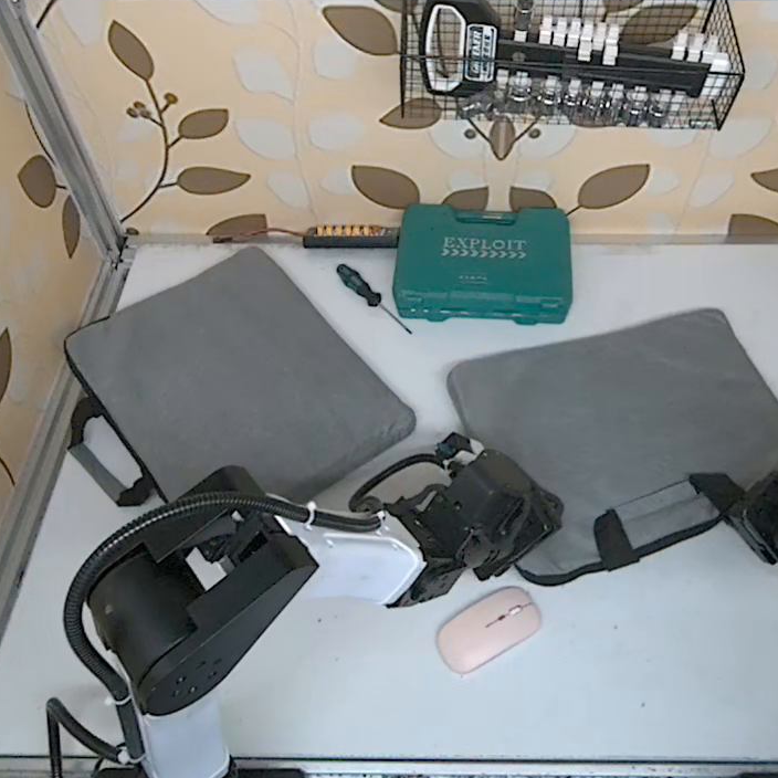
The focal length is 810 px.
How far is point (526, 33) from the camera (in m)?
0.84
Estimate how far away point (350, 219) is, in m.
1.22
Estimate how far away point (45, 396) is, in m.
1.11
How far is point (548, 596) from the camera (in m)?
0.89
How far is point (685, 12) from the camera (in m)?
0.96
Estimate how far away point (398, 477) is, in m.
0.92
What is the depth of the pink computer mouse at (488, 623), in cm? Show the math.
Endpoints: (437, 650), (538, 596)
Real size ≈ 12.2 cm
Apparent size = √((538 − 437)² + (650 − 596)²) = 115 px
Depth = focal length × real size / apparent size = 810 × 12.2 / 115 = 85.9 cm
